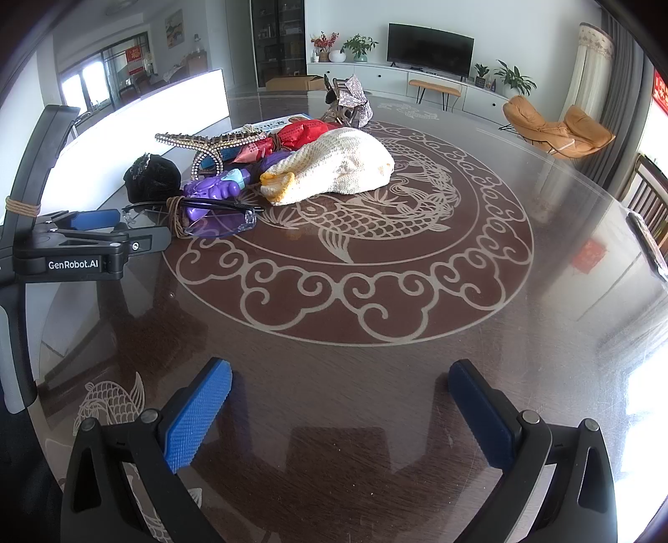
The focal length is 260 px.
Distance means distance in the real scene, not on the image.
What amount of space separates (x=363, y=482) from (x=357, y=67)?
3.117m

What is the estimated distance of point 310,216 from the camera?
180 millimetres

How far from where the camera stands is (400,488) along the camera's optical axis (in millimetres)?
82

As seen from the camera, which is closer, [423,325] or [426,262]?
[423,325]

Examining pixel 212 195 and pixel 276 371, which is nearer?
pixel 276 371

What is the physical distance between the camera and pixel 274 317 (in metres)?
0.132

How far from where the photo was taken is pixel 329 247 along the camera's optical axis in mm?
162

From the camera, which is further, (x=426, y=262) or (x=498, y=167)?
(x=498, y=167)

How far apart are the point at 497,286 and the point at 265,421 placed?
0.155 m

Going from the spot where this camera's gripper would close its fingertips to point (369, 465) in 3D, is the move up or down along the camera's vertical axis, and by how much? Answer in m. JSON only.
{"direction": "down", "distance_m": 0.039}

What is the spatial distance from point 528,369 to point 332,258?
0.136 metres

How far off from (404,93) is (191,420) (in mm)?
2935

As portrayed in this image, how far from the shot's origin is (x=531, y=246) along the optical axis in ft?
0.551

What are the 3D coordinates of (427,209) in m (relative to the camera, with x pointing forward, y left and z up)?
(0.187, -0.070, 0.061)

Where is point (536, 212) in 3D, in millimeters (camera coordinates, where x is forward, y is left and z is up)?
(198, -205, 76)

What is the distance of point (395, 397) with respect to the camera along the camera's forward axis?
4.23 inches

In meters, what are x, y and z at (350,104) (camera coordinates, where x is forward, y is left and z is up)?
(0.249, -0.015, 0.217)

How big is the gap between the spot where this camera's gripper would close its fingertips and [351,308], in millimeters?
27

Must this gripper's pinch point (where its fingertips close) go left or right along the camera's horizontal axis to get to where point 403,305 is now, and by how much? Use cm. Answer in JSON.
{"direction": "right", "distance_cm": 3.5}

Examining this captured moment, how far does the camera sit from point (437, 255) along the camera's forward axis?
15.8 centimetres

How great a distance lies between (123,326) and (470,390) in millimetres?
200

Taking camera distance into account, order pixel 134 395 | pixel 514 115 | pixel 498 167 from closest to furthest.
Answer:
1. pixel 134 395
2. pixel 498 167
3. pixel 514 115

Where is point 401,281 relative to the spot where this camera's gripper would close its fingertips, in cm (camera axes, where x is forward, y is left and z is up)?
(1.7, -3.6, 4.0)

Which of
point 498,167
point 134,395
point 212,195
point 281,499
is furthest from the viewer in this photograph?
point 498,167

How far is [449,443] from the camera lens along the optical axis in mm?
93

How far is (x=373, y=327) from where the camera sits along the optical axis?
0.129 m

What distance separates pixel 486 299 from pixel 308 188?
0.139m
